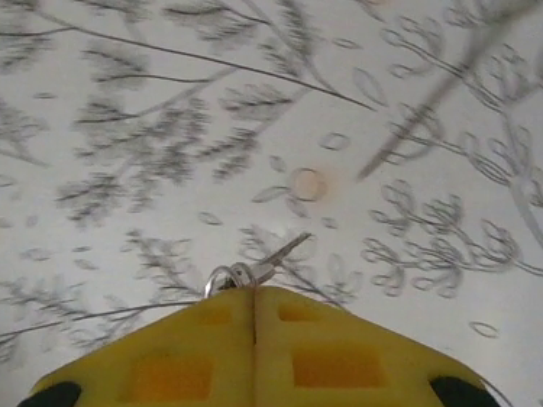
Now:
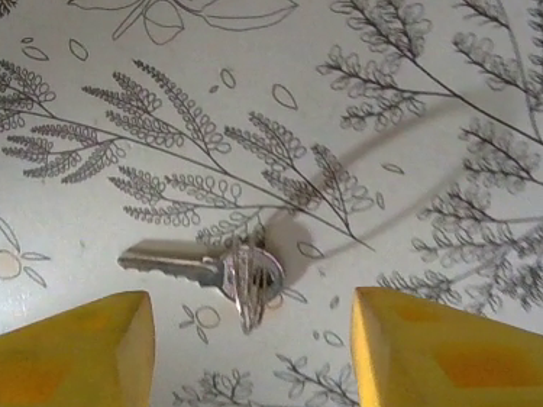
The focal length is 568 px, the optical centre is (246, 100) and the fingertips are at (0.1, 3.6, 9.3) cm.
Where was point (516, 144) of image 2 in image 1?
[126, 51]
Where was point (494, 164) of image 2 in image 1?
[115, 71]
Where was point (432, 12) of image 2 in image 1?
out of view
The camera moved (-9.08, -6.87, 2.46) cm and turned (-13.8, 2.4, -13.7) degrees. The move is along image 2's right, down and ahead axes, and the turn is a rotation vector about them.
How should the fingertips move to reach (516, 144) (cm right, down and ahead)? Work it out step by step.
Match in image 1: (126, 51)
Lens distortion: small
With the camera's turn undone = (126, 51) rotated by (13.8, -2.4, 13.7) degrees = (126, -125)
Shift in x = 126 - 516 = -390 px
Pixels from centre = 126 - 246 = -120 px
Depth = (focal length * move right - pixels from centre * move ahead) / shift = (568 * (-9.08) - (-120) * 2.46) / (-390) = (-5157.44 - (-295.2)) / (-390) = -4862.24 / (-390) = 12.5 cm
Right of the camera = (x - centre x) * depth / focal length = (516 - 246) * 12.5 / 568 = 5.9 cm
Down from the camera = (y - centre y) * depth / focal length = (144 - 100) * 12.5 / 568 = 1.0 cm
Offset = (right, down, depth) - fingertips = (5.9, 1.0, 12.5) - (0.1, 3.6, 9.3) = (5.8, -2.6, 3.2) cm
Between the fingers? no
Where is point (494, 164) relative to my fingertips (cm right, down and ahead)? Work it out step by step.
Match in image 1: (115, 71)
Lens distortion: small
With the camera's turn undone = (115, 71) rotated by (13.8, -2.4, 13.7) degrees = (111, -106)
Shift in x = 111 - 494 = -383 px
Pixels from centre = 111 - 246 = -135 px
Depth = (focal length * move right - pixels from centre * move ahead) / shift = (568 * (-9.08) - (-135) * 2.46) / (-383) = (-5157.44 - (-332.1)) / (-383) = -4825.34 / (-383) = 12.6 cm
Right of the camera = (x - centre x) * depth / focal length = (494 - 246) * 12.6 / 568 = 5.5 cm
Down from the camera = (y - centre y) * depth / focal length = (164 - 100) * 12.6 / 568 = 1.4 cm
Offset = (right, down, depth) - fingertips = (5.5, 1.4, 12.6) - (0.1, 3.6, 9.3) = (5.4, -2.2, 3.3) cm
Between the fingers? no
